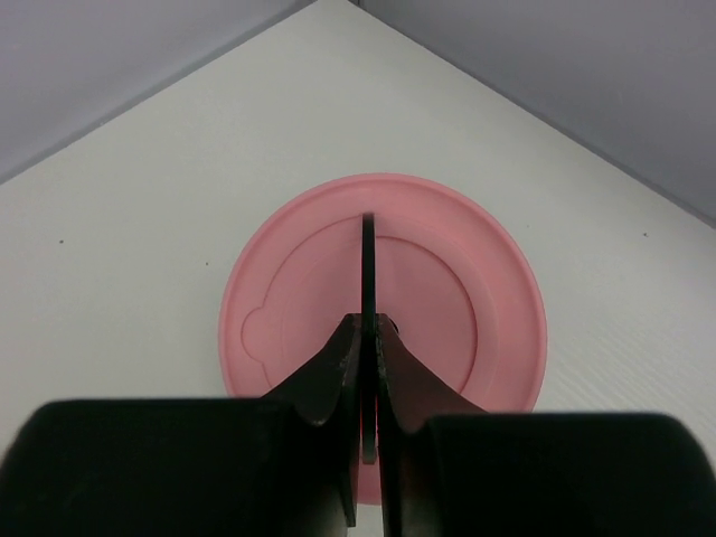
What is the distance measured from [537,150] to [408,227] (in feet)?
0.764

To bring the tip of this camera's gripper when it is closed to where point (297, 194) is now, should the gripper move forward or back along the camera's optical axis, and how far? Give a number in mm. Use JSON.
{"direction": "forward", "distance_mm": 178}

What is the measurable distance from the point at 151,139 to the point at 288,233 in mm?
266

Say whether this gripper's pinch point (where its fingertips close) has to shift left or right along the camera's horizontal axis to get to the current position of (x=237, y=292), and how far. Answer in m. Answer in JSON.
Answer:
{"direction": "left", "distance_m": 0.046}

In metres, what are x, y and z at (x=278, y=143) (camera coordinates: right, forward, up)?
(-0.069, 0.351, 0.101)

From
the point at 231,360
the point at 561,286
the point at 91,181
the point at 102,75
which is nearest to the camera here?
the point at 231,360

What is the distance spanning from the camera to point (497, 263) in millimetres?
154

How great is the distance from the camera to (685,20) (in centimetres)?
28.3

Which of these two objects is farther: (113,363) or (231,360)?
(113,363)

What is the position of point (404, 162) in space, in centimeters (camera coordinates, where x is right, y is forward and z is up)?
(3.2, 33.8, 8.2)

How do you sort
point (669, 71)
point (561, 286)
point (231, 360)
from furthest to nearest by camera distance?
point (669, 71) > point (561, 286) > point (231, 360)

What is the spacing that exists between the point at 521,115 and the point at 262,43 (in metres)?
0.250

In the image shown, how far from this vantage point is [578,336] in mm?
269

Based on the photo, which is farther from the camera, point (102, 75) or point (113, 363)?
point (102, 75)

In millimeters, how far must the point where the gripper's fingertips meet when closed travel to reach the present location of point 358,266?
22

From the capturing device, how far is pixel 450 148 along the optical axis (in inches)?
13.54

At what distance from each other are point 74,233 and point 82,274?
0.038m

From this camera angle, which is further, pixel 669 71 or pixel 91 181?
pixel 91 181

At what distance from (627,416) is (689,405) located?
0.281 meters

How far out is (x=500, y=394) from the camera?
0.491 ft

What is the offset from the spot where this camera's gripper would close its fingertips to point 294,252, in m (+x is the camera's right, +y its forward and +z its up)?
(-0.026, 0.010, 0.025)

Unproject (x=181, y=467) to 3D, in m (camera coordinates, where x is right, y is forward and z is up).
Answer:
(-0.013, 0.031, -0.014)

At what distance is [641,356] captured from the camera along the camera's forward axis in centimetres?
26.2

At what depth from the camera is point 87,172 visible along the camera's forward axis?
344 mm

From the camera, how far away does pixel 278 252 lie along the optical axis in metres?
0.159

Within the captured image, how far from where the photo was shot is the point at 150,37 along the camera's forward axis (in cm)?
38.0
